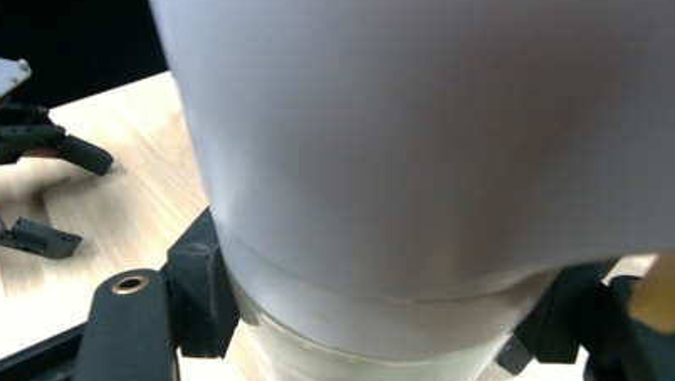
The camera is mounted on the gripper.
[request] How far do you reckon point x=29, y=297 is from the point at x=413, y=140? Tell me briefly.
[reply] ~304 millimeters
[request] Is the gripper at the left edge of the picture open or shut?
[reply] The gripper at the left edge is open.
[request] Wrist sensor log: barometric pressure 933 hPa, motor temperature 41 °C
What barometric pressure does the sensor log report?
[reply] 933 hPa
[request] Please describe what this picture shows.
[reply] A large, smooth, pale grey-white rounded object fills much of the close-up view between black gripper fingers, above a light wood-grained surface, with another black gripper visible at the left.
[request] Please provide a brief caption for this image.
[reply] Pale rounded object between gripper fingers
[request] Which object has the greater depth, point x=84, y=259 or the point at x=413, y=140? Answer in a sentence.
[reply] Point x=84, y=259 is deeper.
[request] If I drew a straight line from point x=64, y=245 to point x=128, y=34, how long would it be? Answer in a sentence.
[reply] I get 980 millimeters.
